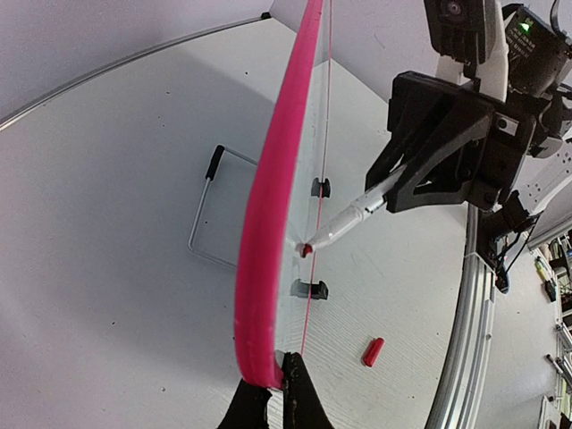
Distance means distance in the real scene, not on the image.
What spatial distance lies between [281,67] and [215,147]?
294 mm

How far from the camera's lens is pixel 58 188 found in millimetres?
289

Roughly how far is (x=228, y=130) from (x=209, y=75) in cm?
13.5

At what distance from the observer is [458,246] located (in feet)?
1.80

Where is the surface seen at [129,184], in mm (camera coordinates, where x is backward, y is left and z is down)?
(-331, 177, -29)

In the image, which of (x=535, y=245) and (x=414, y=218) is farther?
(x=535, y=245)

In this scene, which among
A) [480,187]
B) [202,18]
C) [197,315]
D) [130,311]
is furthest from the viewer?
[202,18]

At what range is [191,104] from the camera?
1.436 ft

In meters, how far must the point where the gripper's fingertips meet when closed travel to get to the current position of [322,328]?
0.27

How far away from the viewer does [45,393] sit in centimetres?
18.7

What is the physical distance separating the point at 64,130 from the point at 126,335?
0.27 metres

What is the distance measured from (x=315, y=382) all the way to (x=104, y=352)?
227 millimetres

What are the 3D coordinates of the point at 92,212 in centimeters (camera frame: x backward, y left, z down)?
(-29.6, 20.7, 0.3)

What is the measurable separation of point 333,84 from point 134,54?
1.403ft

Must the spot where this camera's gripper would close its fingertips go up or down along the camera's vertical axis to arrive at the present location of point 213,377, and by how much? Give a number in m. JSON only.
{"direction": "down", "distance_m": 0.116}

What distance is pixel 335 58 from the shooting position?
0.74m

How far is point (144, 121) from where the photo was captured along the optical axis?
1.262 ft

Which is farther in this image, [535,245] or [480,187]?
[535,245]

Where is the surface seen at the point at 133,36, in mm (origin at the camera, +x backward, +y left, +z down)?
(-433, 253, -303)

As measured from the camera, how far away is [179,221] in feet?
1.11

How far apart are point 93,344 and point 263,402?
254 mm

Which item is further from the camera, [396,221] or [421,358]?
[396,221]

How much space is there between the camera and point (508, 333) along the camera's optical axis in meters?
0.48

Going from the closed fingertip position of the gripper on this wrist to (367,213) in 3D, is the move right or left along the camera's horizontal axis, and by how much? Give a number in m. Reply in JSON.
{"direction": "right", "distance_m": 0.040}

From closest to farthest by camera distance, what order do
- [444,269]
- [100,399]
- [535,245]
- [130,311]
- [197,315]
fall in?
[100,399], [130,311], [197,315], [444,269], [535,245]

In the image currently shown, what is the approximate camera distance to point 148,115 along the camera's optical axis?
393mm

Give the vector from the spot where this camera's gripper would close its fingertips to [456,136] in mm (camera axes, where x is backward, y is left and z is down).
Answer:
(-43, -92, -90)
